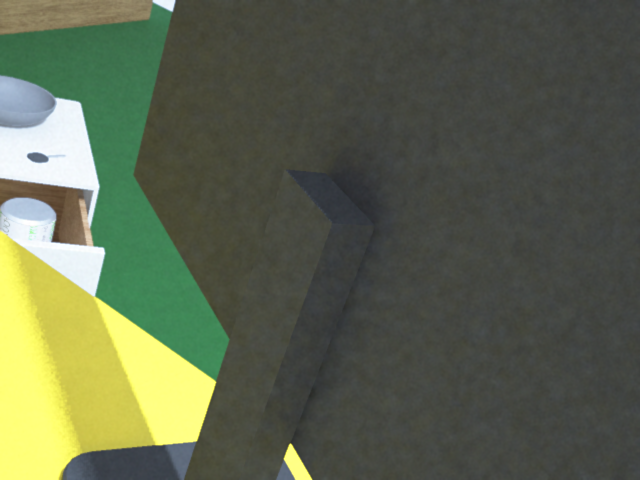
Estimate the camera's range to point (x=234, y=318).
53.9cm

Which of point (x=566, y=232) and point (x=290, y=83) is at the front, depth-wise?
Point (x=566, y=232)

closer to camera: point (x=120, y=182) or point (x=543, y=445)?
Point (x=543, y=445)

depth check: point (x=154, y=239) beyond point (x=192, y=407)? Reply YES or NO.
YES

